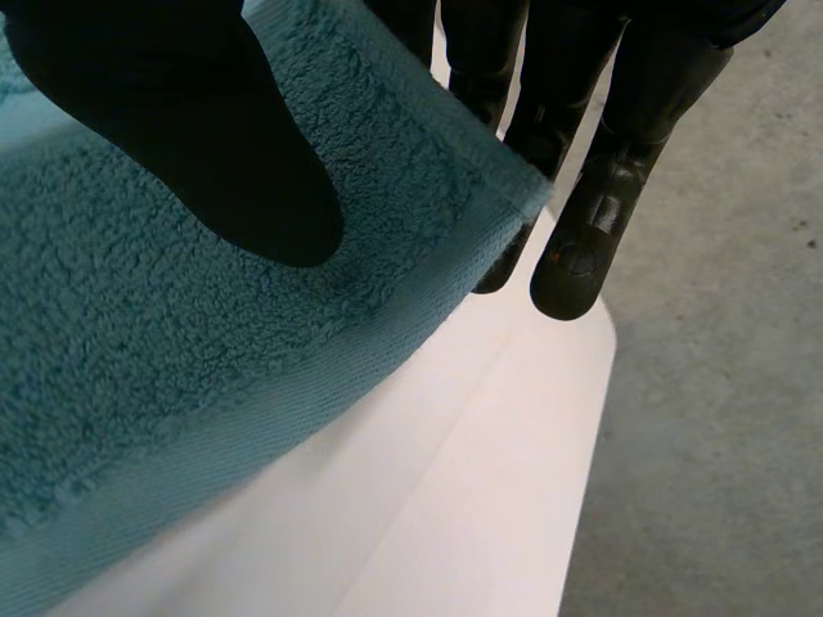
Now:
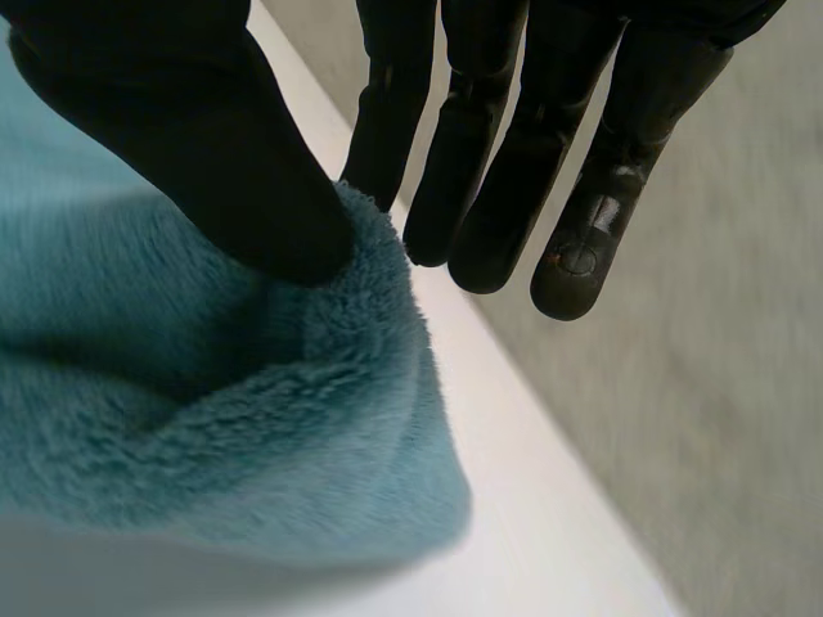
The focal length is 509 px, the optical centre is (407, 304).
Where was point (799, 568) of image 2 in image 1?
[689, 210]
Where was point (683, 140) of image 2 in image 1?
out of view
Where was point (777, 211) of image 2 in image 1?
out of view
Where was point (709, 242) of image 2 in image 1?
out of view
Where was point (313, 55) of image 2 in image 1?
out of view
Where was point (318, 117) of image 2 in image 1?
out of view
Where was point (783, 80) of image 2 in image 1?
out of view
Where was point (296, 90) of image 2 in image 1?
out of view
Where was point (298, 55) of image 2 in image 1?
out of view
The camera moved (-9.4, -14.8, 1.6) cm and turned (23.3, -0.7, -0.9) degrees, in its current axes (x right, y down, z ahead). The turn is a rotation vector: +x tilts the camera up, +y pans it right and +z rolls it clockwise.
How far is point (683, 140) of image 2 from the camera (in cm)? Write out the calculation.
Same point in image 1: out of view, so can't triangulate
Depth ≈ 55.3 cm
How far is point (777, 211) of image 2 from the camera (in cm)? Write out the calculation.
Same point in image 1: out of view, so can't triangulate
Depth ≈ 51.7 cm
